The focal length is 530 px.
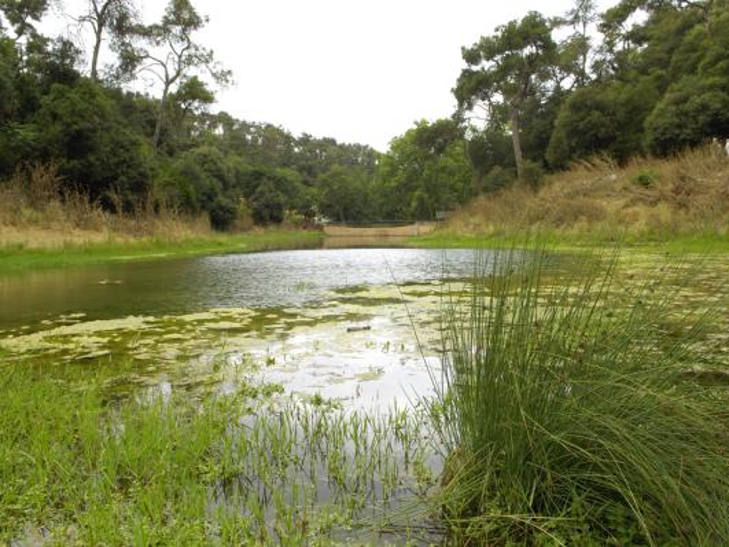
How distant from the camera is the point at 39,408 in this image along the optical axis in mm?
2755

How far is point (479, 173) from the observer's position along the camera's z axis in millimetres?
36916

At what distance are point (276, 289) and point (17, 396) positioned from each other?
219 inches

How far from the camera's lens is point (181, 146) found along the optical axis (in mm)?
35801

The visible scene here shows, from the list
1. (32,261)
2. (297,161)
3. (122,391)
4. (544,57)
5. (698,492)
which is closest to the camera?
(698,492)

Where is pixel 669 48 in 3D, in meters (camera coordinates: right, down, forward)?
(16.46, -12.13, 28.27)

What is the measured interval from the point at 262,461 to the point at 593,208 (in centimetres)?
1488

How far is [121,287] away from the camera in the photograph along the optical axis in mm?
8510

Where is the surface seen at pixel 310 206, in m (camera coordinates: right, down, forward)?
(-5.50, -6.85, 54.04)

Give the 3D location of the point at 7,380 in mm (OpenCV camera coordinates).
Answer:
(-2177, 649, 3217)

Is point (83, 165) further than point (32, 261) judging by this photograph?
Yes

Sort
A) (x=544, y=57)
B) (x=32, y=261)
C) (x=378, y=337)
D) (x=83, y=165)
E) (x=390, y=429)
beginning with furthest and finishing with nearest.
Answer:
(x=544, y=57), (x=83, y=165), (x=32, y=261), (x=378, y=337), (x=390, y=429)

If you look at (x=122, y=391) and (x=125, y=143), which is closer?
(x=122, y=391)

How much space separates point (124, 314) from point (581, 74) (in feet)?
114

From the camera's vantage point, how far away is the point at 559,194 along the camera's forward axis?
17.6 m

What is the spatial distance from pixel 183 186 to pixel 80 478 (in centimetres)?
2636

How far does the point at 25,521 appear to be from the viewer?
188 centimetres

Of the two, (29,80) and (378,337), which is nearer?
(378,337)

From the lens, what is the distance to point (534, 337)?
6.48ft

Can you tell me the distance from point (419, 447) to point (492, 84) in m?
32.8

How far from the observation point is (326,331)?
4.99 m

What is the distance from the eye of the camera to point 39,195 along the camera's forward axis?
16.0 metres

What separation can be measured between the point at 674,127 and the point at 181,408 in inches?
930
